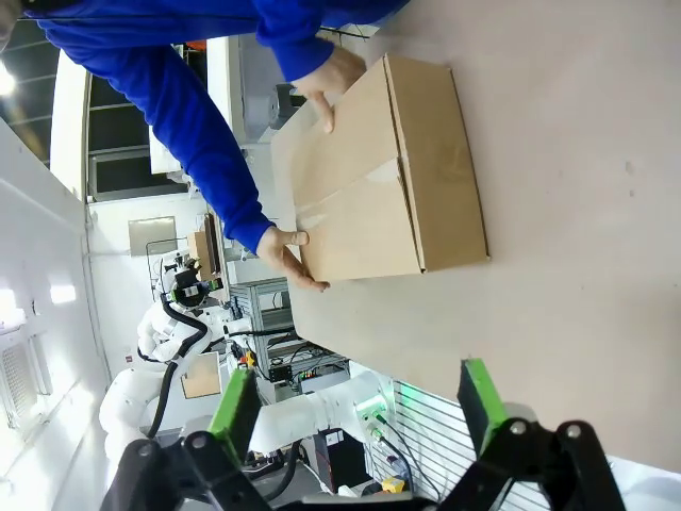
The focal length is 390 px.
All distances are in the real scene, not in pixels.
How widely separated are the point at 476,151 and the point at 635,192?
224mm

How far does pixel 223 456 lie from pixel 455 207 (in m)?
0.393

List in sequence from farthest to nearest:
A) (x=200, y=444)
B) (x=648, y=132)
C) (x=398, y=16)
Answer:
(x=398, y=16) > (x=648, y=132) > (x=200, y=444)

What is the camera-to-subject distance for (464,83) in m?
0.445

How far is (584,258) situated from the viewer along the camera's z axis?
0.331 meters

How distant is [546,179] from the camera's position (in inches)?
14.20

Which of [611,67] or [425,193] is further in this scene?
[425,193]

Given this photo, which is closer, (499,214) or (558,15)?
(558,15)

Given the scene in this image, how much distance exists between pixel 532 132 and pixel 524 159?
0.108 ft

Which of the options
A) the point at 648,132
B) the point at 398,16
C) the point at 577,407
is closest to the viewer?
the point at 648,132

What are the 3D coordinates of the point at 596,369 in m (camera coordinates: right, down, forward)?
(0.271, 0.105, 0.327)

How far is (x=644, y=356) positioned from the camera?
0.272 metres

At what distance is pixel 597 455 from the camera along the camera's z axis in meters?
0.079

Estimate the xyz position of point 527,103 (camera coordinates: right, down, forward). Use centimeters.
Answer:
(21.0, -17.9, 36.1)

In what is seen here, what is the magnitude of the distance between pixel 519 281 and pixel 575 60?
257 millimetres

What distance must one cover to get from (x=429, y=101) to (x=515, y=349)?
321 mm

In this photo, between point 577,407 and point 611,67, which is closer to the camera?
point 611,67

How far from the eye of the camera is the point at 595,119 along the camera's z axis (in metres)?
0.287

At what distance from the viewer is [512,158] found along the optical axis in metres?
0.400

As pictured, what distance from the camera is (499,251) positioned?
0.446m

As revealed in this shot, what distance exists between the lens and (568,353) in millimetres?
362

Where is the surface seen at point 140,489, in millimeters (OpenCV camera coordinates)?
(-48, 55, 77)

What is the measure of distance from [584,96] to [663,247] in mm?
159
